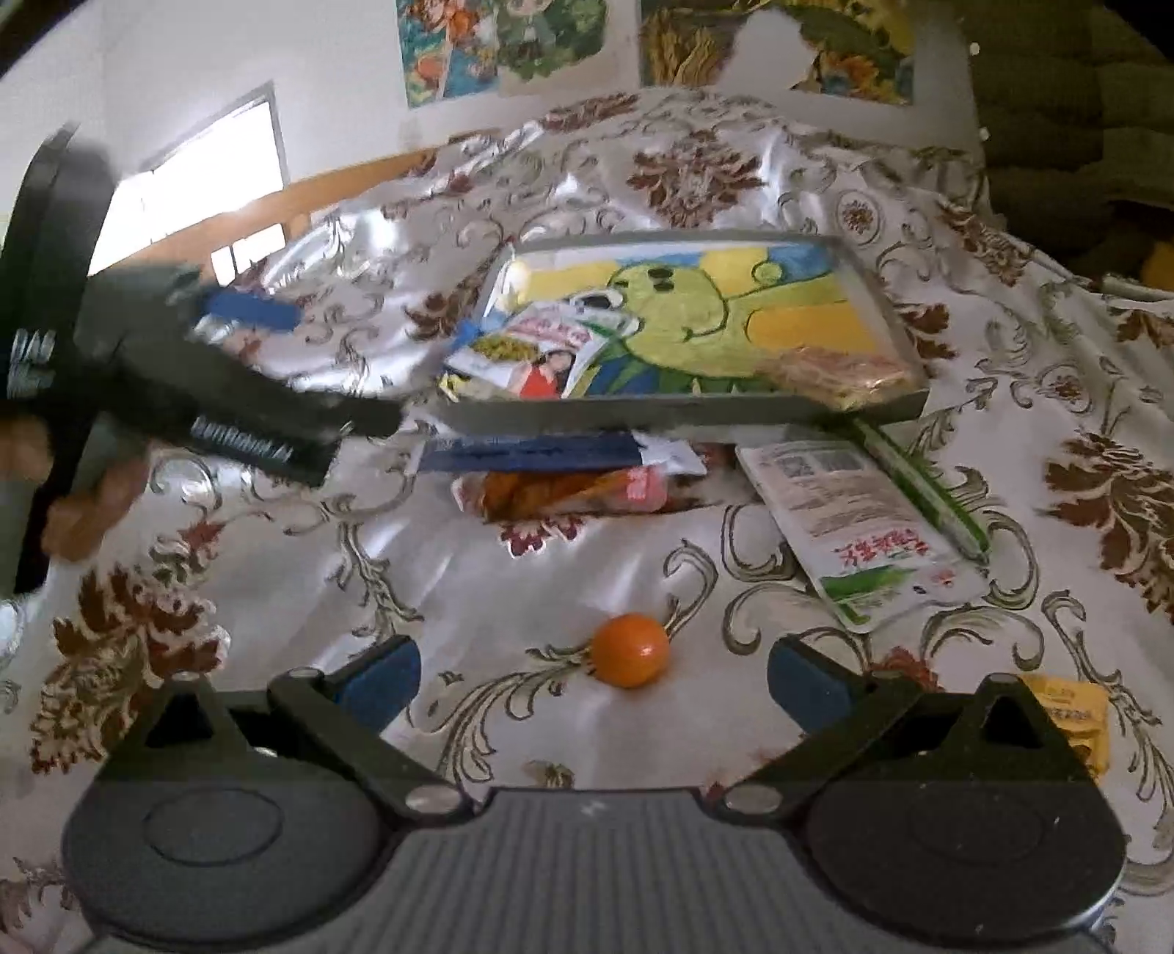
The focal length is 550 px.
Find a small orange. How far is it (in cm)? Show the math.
Position in the image: (630, 649)
Opposite edges: (591, 665), (669, 638)
Span in pixels = sqrt((669 - 591)^2 + (665 - 638)^2) = 83 px
True span: about 3.7 cm
Distance = focal length * true span / span in pixels = 550 * 3.7 / 83 = 24.5 cm
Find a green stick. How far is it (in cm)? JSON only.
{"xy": [924, 483], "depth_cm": 29.2}
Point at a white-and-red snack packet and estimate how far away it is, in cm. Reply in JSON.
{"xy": [535, 352], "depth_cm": 41.9}
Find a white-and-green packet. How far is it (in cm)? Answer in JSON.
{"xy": [858, 529], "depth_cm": 27.9}
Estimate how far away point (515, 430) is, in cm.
40.0
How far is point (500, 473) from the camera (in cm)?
31.1
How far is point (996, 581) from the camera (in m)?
0.24
